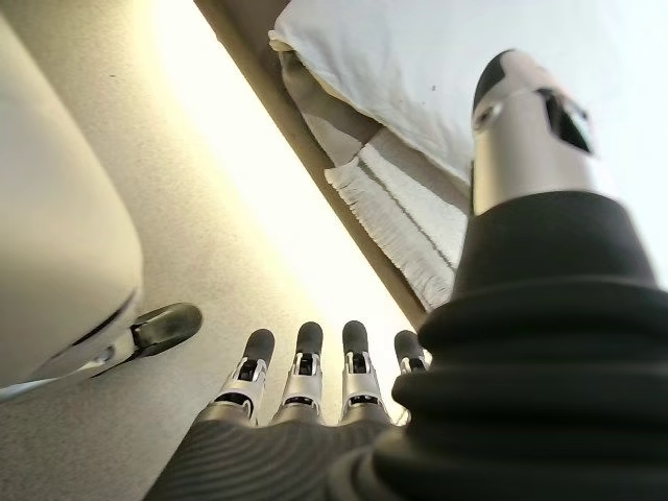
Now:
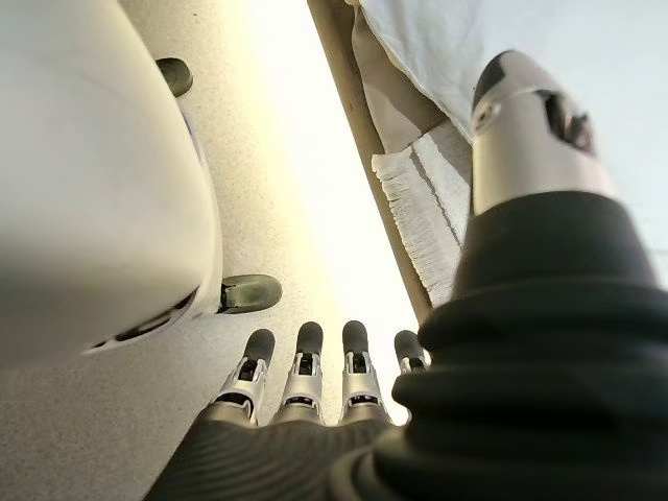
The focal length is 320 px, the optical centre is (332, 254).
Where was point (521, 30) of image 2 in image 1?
[427, 55]
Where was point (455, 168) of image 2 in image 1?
[396, 166]
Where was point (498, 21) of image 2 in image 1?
[409, 50]
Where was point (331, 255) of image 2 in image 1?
[301, 269]
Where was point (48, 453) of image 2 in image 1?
out of view
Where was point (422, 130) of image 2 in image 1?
[362, 142]
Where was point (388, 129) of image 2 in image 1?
[334, 147]
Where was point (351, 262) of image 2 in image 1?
[321, 271]
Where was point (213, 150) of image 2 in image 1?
[163, 199]
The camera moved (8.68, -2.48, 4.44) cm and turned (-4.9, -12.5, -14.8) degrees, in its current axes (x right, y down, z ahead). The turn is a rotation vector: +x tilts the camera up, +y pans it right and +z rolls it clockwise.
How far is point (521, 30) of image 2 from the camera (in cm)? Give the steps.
Same point in image 1: (427, 55)
Lens distortion: small
Corrected for the turn = (427, 55) rotated by (4.9, 12.5, 14.8) degrees = (581, 35)
Parallax in x = 581 − 521 = 60 px
Pixels from centre = 581 − 332 = 249 px
Depth = (focal length × move right − pixels from centre × move ahead) / parallax = (320 × 8.68 − 249 × 4.44) / 60 = (2777.6 − 1105.56) / 60 = 1672.04 / 60 = 27.9 cm
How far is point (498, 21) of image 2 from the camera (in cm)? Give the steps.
Same point in image 1: (409, 50)
Lens distortion: small
Corrected for the turn = (409, 50) rotated by (4.9, 12.5, 14.8) degrees = (560, 26)
Parallax in x = 560 − 498 = 62 px
Pixels from centre = 560 − 332 = 228 px
Depth = (focal length × move right − pixels from centre × move ahead) / parallax = (320 × 8.68 − 228 × 4.44) / 62 = (2777.6 − 1012.32) / 62 = 1765.28 / 62 = 28.5 cm
